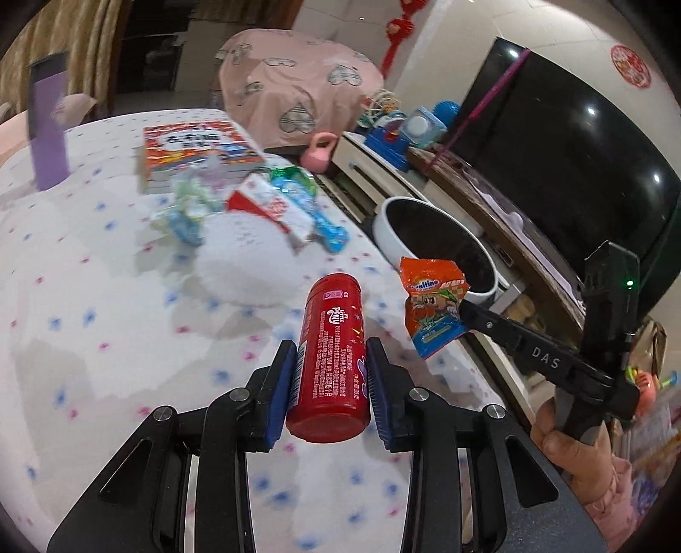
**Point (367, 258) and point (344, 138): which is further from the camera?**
point (344, 138)

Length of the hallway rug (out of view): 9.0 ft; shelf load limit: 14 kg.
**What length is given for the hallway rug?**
9.0 ft

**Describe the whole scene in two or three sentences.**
A gripper in the foreground holds a red cylindrical container above a table with a white cloth dotted in blue and pink. A second gripper, held by a hand on the right, grasps an orange packet near a round bin. A book and some wrappers lie on the table, and a large dark television stands to the right.

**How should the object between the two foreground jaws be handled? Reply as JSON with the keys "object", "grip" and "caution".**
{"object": "red cylindrical container", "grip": "hold it by opposite sides of its curved body", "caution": "squeeze gently so it is not dented and does not slip or roll away"}

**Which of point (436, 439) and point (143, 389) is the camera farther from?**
point (143, 389)

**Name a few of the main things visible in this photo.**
Red cylindrical container, orange snack packet, book, round bin, television, spotted tablecloth

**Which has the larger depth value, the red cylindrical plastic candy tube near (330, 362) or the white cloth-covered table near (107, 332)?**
white cloth-covered table

